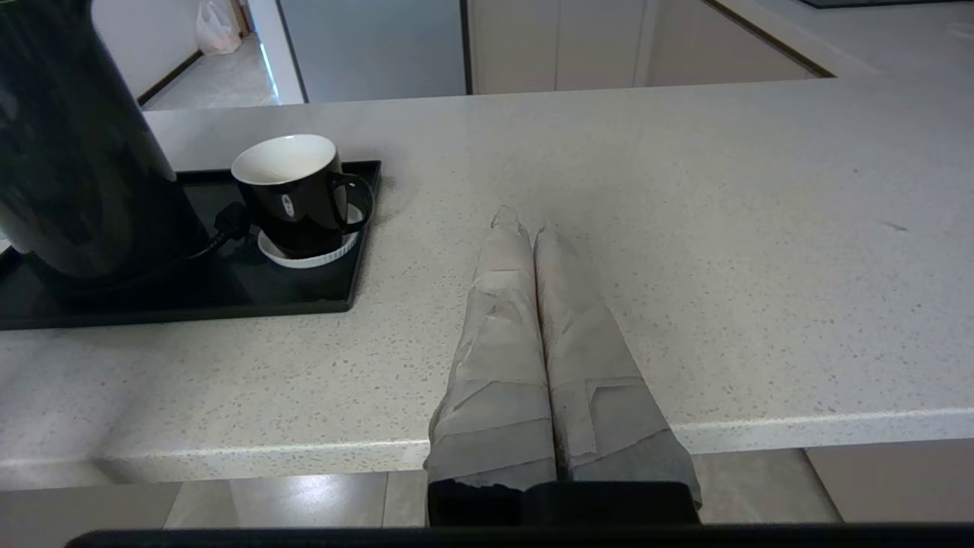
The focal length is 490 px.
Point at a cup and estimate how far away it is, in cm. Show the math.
Location: (295, 185)
Edge pixels: (262, 142), (342, 241)
Size in the image = sqrt((342 - 262)**2 + (241 - 142)**2) = 127 px
Physical size ~ 10.9 cm
Distance from the camera = focal length * physical size / size in the image = 490 * 10.9 / 127 = 42.1 cm
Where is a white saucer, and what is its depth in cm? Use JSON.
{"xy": [313, 261], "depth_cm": 44.3}
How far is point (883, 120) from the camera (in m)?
0.625
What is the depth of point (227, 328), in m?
0.394
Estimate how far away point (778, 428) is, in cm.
33.1
